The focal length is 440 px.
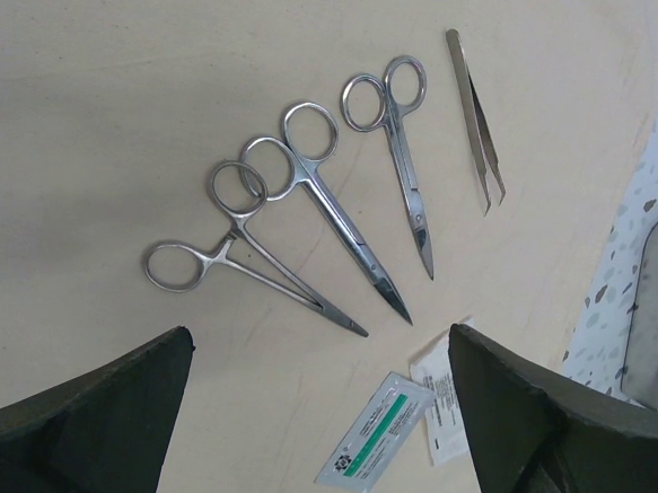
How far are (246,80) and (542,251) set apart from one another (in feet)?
0.833

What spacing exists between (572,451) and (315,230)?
17.7cm

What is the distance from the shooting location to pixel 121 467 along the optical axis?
9.8cm

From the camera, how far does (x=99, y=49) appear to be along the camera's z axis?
16.7 centimetres

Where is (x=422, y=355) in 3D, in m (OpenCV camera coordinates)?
(0.065, 0.076, 0.300)

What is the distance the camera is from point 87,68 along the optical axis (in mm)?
168

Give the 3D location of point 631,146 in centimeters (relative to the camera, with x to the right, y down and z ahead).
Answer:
(24.1, -8.0, 34.1)

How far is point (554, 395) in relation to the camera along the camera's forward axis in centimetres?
8.4

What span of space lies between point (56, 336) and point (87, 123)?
0.300ft

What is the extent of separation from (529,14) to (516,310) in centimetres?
20.8

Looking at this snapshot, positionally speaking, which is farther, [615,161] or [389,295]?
[615,161]

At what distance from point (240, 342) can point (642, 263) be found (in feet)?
1.316

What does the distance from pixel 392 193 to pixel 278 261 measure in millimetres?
76

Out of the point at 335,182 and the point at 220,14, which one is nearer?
the point at 220,14

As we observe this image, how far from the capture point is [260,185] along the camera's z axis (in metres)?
0.212

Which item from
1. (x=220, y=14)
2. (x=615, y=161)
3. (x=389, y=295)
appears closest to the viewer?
(x=220, y=14)

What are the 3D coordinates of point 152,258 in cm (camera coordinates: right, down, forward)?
(-7.9, 0.6, 20.0)

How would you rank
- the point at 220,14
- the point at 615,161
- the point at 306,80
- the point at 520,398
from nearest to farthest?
the point at 520,398, the point at 220,14, the point at 306,80, the point at 615,161

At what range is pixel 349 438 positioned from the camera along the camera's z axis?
29.4cm

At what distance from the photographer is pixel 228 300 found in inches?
8.78

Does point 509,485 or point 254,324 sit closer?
point 509,485

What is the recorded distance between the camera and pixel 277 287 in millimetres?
232

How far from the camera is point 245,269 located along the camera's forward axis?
0.725 feet
